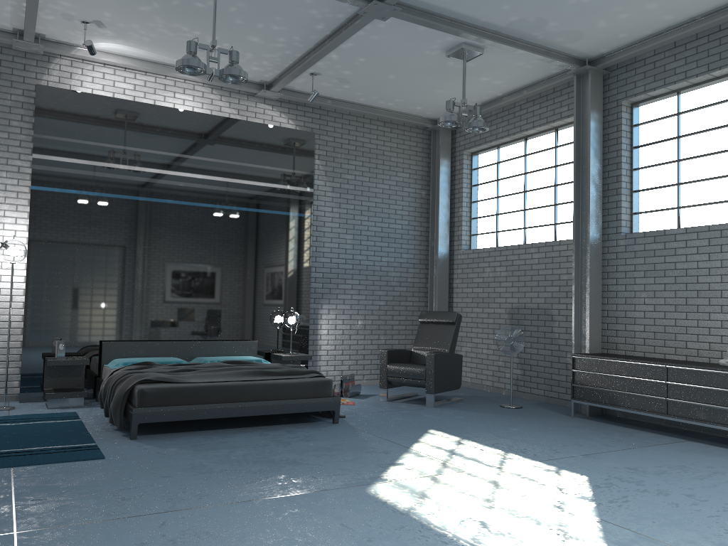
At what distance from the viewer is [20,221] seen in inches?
275

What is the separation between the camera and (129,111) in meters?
7.45

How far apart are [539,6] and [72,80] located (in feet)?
17.1

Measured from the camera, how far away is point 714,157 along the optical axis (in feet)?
20.7

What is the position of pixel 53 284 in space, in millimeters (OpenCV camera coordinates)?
(-3439, 122, 6987)

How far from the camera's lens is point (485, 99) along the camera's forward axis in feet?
28.3

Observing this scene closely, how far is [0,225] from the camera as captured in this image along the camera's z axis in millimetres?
6881

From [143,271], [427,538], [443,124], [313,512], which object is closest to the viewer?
[427,538]

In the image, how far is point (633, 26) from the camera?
6314 mm

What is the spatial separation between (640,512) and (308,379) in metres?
3.22

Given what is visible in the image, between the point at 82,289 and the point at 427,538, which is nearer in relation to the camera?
the point at 427,538

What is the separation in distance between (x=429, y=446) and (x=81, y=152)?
5.09m

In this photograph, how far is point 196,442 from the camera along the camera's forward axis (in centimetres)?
510

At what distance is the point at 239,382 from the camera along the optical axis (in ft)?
18.7

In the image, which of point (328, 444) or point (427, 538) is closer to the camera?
point (427, 538)

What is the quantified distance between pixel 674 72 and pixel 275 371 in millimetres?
5084

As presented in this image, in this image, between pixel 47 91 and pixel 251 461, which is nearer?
pixel 251 461

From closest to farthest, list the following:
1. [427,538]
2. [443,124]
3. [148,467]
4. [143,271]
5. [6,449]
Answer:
[427,538]
[148,467]
[6,449]
[443,124]
[143,271]

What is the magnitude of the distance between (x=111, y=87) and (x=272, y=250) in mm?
2737

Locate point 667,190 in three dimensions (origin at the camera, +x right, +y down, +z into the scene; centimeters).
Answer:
(324, -88, 673)

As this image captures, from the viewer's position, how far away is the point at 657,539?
3.18 m

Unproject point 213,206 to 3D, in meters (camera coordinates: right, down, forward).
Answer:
(-1.89, -0.83, 7.92)

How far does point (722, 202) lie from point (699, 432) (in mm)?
2251
